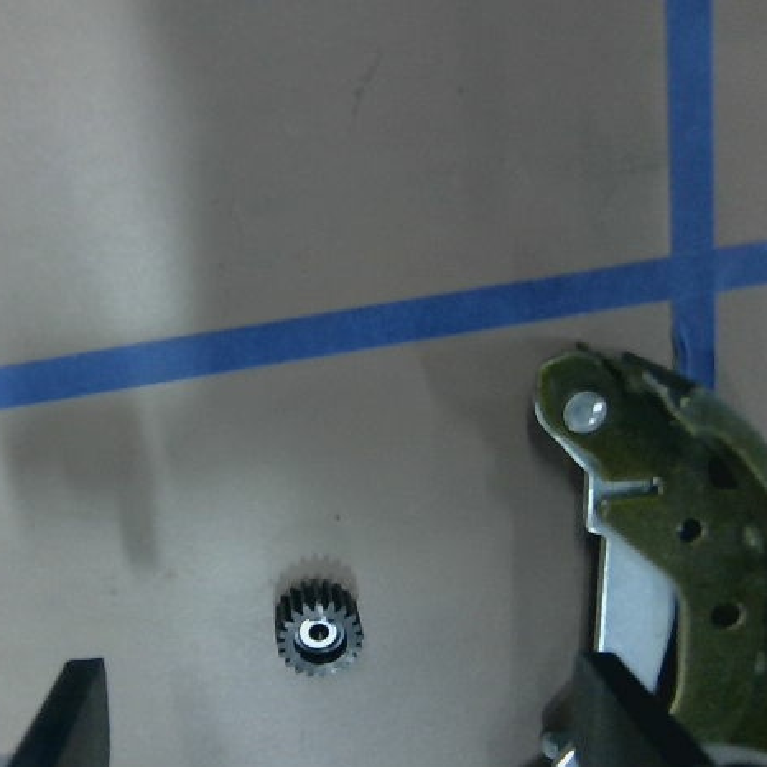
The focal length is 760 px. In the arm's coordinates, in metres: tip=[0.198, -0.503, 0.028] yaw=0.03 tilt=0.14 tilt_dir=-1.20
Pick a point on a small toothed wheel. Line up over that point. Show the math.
Small toothed wheel: at (316, 618)
Where the gripper would land: (321, 603)
Error right in the picture ≈ -0.001 m
Error up in the picture ≈ -0.004 m
Picture right, in the arm's axes = (cos(yaw), sin(yaw)) = (cos(0.03), sin(0.03)) = (1.000, 0.030)
Picture up, in the arm's axes = (-sin(yaw), cos(yaw)) = (-0.030, 1.000)
Move = error right × picture right + error up × picture up = -0.001 × (1.000, 0.030) + (-0.004) × (-0.030, 1.000) = (-0.001, -0.004) m
Goal = tip + move = (0.198, -0.503) + (-0.001, -0.004) = (0.197, -0.507) m
Length of the move = √((-0.001)² + (-0.004)²) = 0.004 m
Lined up before the move (within 0.02 m)? 0.004 < 0.02, so yes
